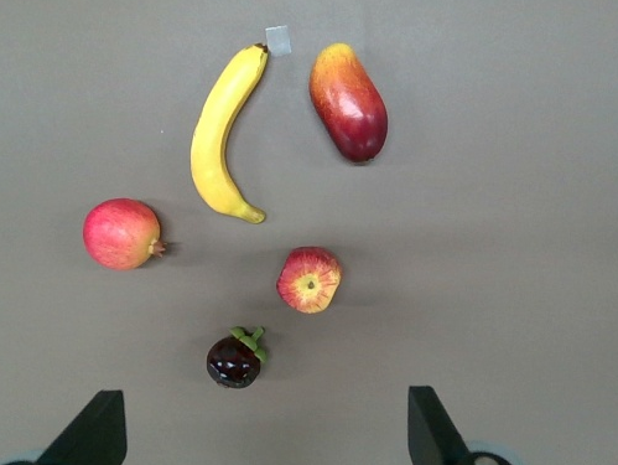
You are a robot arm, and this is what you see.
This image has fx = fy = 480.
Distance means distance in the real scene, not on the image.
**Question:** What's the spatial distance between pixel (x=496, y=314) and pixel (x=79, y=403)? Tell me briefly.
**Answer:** Roughly 0.523 metres in a straight line.

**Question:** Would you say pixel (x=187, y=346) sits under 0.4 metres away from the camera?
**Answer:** no

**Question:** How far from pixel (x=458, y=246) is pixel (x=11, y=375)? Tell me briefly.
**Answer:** Close to 0.570 metres.

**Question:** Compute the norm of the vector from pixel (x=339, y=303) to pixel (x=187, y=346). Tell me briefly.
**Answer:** 0.192 metres or so.

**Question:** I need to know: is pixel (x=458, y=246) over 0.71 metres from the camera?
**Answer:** no

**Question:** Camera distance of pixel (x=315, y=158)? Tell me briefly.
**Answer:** 0.532 metres or so.

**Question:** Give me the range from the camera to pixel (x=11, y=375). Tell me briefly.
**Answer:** Maybe 0.598 metres.

